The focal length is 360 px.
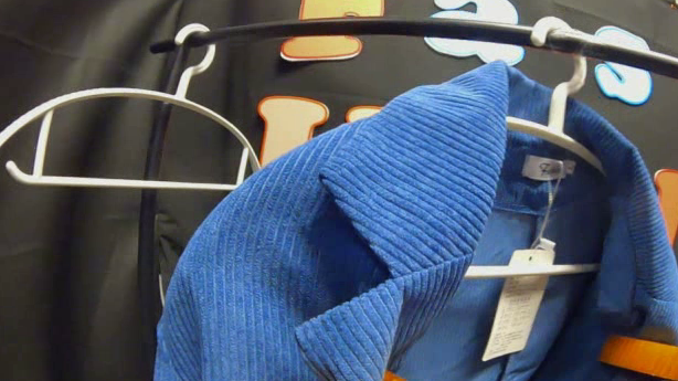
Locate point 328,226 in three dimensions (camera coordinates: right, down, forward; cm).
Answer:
(-0.4, 1.6, 13.3)

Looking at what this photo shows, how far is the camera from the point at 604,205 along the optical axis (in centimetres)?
19.9

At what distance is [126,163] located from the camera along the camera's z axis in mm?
679

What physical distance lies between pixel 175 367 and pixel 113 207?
682 mm

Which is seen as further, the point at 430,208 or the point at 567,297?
the point at 567,297

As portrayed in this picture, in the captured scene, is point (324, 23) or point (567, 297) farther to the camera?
point (324, 23)

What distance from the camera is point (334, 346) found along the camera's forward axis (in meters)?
0.10

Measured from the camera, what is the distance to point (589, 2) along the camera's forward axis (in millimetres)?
613

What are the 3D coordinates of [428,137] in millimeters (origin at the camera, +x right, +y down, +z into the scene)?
(34, -23, 130)

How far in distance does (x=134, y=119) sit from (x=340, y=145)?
734mm

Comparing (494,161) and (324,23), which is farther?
(324,23)

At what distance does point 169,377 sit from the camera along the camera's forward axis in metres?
0.13

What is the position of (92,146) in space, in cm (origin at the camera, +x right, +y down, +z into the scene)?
(-49.3, -10.1, 57.2)

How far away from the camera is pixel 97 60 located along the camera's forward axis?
1.767 feet

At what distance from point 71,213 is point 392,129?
2.240 feet

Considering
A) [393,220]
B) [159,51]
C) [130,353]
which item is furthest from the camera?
[130,353]

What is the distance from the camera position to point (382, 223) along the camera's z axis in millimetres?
116

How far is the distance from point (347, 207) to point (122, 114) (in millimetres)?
732

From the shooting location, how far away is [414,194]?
0.12 metres

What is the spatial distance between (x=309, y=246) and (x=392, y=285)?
0.125 feet

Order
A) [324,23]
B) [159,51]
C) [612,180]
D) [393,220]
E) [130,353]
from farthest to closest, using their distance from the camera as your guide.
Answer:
[130,353]
[159,51]
[324,23]
[612,180]
[393,220]

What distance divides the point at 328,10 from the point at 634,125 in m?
0.77

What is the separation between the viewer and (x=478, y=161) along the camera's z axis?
0.411ft
